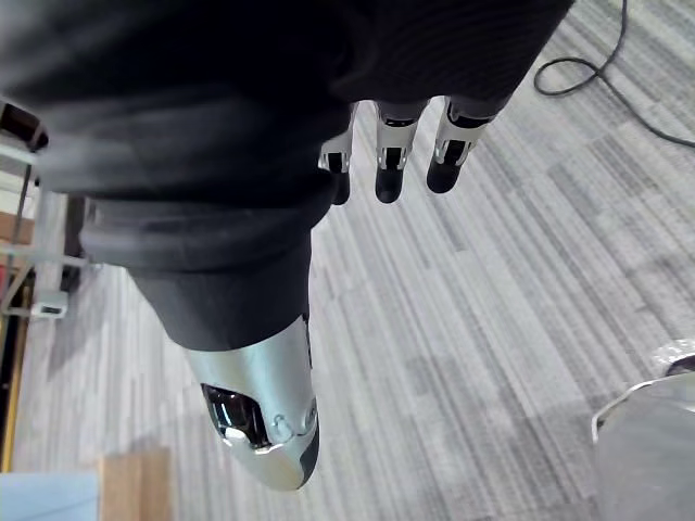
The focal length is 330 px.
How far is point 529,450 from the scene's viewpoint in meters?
0.51

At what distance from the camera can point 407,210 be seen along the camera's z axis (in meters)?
0.75

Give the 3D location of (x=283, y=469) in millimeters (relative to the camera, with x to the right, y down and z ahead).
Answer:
(-15, 52, 87)

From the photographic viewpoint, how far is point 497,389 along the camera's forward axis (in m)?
0.56

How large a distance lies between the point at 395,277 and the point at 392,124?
60.7 centimetres

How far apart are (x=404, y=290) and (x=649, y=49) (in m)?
0.60

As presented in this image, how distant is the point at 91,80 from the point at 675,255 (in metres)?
0.69

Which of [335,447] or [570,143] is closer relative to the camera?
[570,143]

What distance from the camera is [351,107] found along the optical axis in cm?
6.7

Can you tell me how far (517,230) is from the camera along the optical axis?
0.61 metres

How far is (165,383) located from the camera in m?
1.16

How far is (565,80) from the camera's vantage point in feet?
2.06

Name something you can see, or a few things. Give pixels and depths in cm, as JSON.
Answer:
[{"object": "floor", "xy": [489, 327], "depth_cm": 59.1}]

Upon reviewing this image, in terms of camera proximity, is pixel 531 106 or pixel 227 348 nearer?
pixel 227 348

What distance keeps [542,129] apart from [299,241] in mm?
740

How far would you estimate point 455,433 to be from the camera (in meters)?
0.57

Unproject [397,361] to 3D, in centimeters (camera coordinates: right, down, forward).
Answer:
(11.9, 18.3, 67.7)

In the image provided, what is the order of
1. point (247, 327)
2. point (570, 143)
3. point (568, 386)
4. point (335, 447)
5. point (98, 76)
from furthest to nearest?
1. point (335, 447)
2. point (570, 143)
3. point (568, 386)
4. point (247, 327)
5. point (98, 76)
